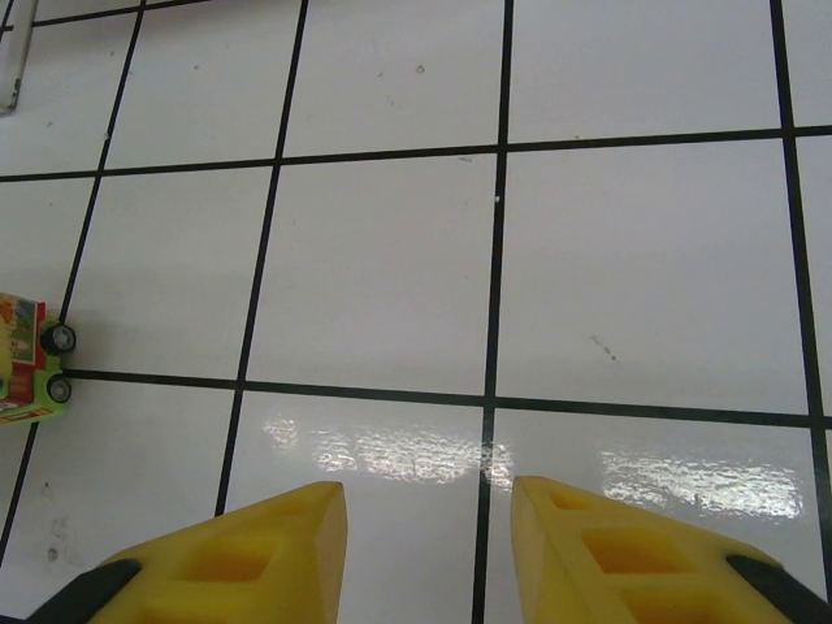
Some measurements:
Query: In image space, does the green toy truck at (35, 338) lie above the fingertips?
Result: Yes
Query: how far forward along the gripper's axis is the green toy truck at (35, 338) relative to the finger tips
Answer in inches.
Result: 4.7 inches
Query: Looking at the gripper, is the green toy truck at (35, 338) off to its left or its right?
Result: Left
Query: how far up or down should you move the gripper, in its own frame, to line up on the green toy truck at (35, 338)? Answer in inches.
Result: Down by 1.2 inches
